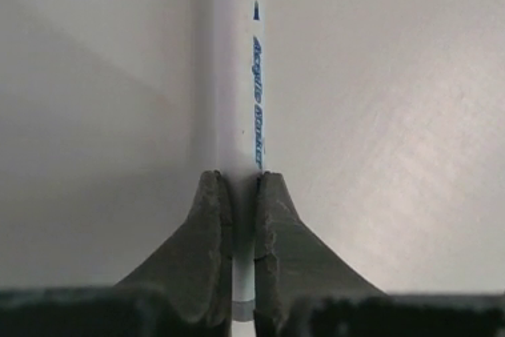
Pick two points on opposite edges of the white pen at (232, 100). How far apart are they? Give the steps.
True size ≈ 1.3 cm
Opposite edges: (215, 100), (263, 100)
Size in the image = 263 - 215 = 48 px
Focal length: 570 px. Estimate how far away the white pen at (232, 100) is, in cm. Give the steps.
Distance from the camera = focal length * true size / size in the image = 570 * 1.3 / 48 = 15.4 cm
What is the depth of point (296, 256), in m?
0.090
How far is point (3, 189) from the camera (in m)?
0.153
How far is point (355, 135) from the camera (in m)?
0.163
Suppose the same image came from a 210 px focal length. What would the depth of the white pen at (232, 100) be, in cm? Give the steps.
Distance from the camera = focal length * true size / size in the image = 210 * 1.3 / 48 = 5.7 cm
